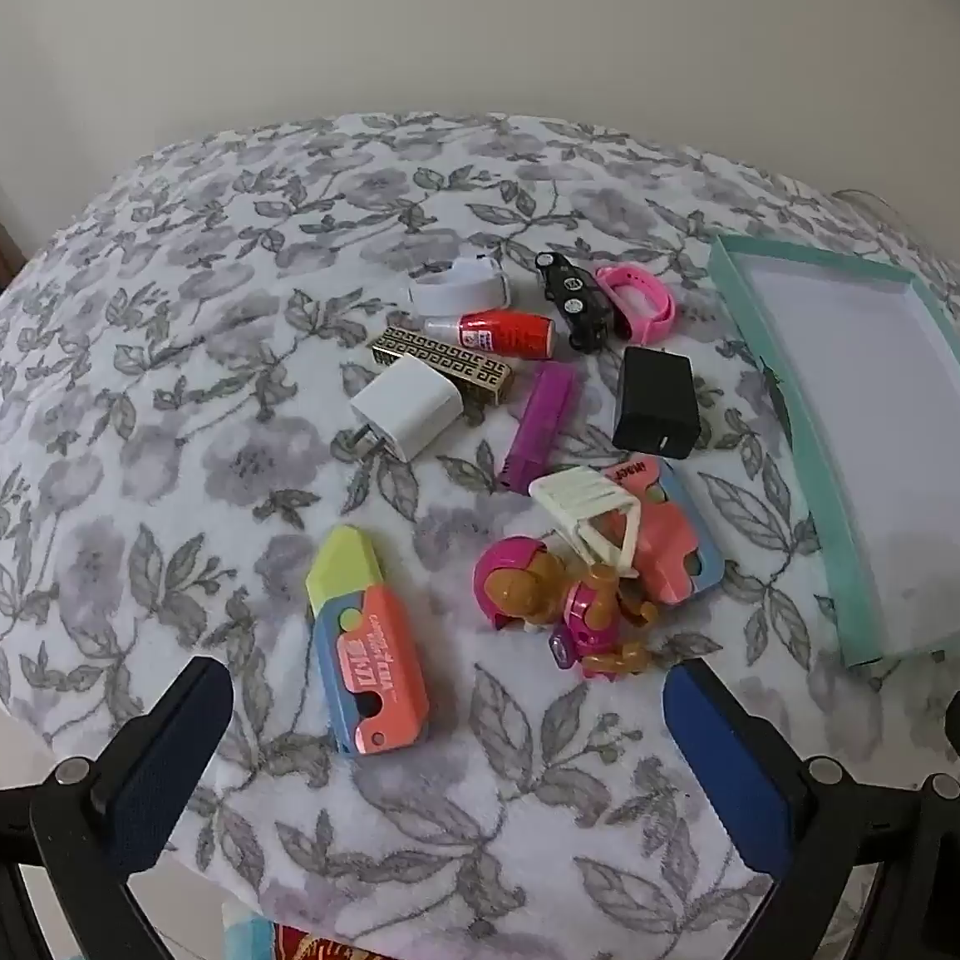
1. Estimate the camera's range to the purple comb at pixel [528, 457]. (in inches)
9.6 inches.
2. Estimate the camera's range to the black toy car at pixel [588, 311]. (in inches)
10.0 inches.
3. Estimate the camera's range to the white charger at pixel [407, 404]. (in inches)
9.6 inches.
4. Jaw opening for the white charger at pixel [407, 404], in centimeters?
4.4 centimeters.
